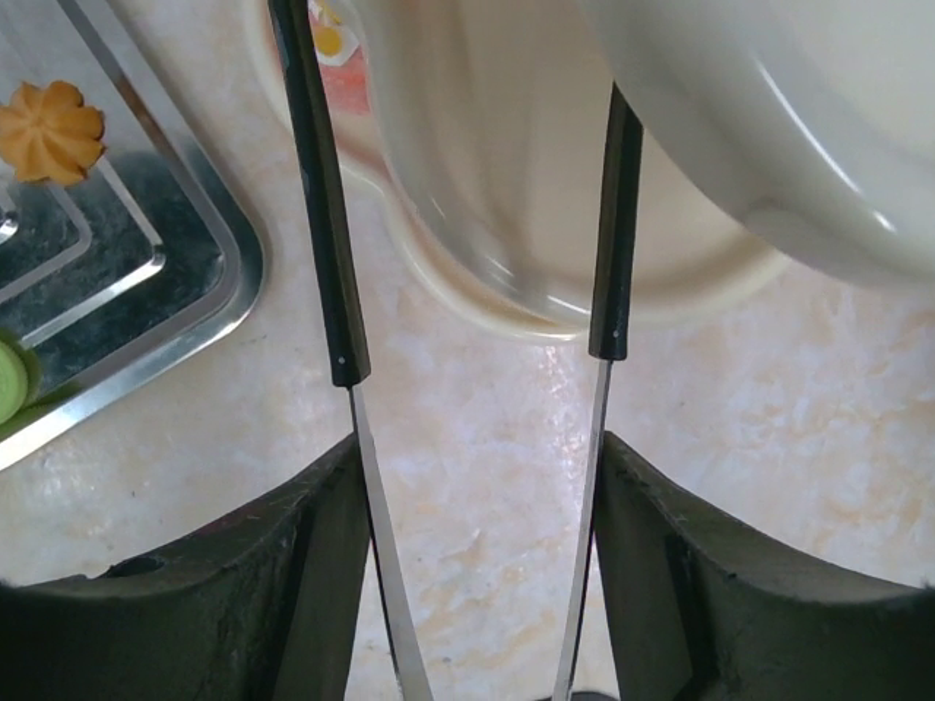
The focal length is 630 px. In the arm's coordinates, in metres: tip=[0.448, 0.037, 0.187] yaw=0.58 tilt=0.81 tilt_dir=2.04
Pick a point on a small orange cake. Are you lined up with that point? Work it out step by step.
Small orange cake: pixel (50, 130)
Where the gripper would land if it went straight down: (449, 375)
Gap right in the picture ≈ -0.169 m
Gap up in the picture ≈ 0.106 m
Picture right, in the arm's axes = (cos(yaw), sin(yaw)) = (cos(0.58), sin(0.58)) = (0.836, 0.548)
Picture up, in the arm's axes = (-sin(yaw), cos(yaw)) = (-0.548, 0.836)
Move = gap right × picture right + gap up × picture up = -0.169 × (0.836, 0.548) + 0.106 × (-0.548, 0.836) = (-0.199, -0.004) m
Goal = tip + move = (0.448, 0.037) + (-0.199, -0.004) = (0.249, 0.033) m
Length of the move = √((-0.199)² + (-0.004)²) = 0.199 m
Lined up (within 0.02 m)? 0.199 ≥ 0.02, so no
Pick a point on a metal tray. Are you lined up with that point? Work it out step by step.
Metal tray: pixel (105, 269)
Where the gripper would land if it went straight down: (449, 375)
Gap right in the picture ≈ -0.156 m
Gap up in the picture ≈ 0.050 m
Picture right, in the arm's axes = (cos(yaw), sin(yaw)) = (cos(0.58), sin(0.58)) = (0.836, 0.548)
Picture up, in the arm's axes = (-sin(yaw), cos(yaw)) = (-0.548, 0.836)
Move = gap right × picture right + gap up × picture up = -0.156 × (0.836, 0.548) + 0.050 × (-0.548, 0.836) = (-0.158, -0.044) m
Goal = tip + move = (0.448, 0.037) + (-0.158, -0.044) = (0.290, -0.007) m
Length of the move = √((-0.158)² + (-0.044)²) = 0.164 m
Lined up (within 0.02 m)? 0.164 ≥ 0.02, so no
